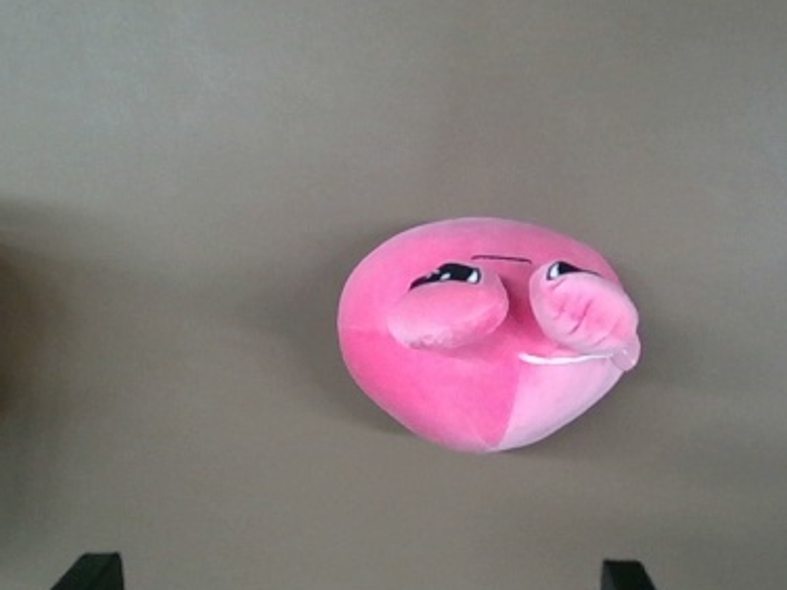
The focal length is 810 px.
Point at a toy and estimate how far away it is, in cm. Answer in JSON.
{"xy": [486, 331], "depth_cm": 40.1}
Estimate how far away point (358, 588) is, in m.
0.613
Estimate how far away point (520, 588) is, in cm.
60.7
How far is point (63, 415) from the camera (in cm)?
61.2
